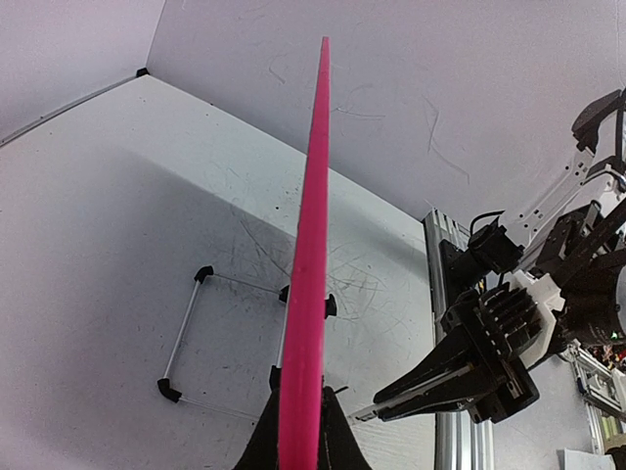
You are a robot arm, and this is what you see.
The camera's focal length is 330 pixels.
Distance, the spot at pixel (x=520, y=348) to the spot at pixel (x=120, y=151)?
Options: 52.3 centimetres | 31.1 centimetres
52.3 centimetres
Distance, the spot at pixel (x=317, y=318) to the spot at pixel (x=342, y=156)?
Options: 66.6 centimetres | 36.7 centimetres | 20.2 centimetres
66.6 centimetres
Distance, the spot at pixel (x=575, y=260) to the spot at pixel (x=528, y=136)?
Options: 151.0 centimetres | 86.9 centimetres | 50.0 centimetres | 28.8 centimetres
50.0 centimetres
